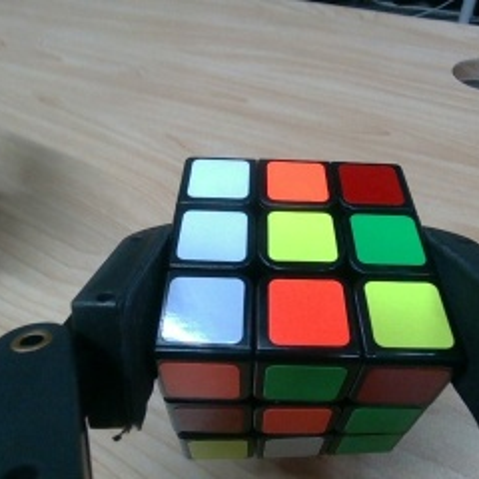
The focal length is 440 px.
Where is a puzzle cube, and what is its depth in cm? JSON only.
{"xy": [308, 350], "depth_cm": 7.4}
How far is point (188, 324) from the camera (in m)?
0.076
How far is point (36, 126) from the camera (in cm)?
29.1
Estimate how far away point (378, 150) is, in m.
0.253
